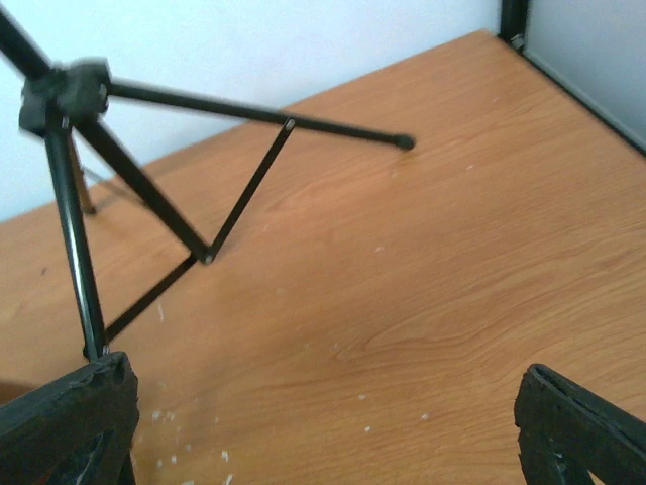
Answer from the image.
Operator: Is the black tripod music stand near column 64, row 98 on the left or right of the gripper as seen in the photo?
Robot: For the black tripod music stand near column 64, row 98, it's left.
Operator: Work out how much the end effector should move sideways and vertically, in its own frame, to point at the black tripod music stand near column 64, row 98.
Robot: Aligning the claw with the black tripod music stand near column 64, row 98 in the gripper's own frame takes 160 mm left and 40 mm up.
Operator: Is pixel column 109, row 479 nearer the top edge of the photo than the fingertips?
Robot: No.
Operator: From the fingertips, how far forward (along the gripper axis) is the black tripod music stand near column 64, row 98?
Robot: Close to 177 mm.
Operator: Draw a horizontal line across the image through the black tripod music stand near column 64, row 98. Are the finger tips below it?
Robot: Yes.
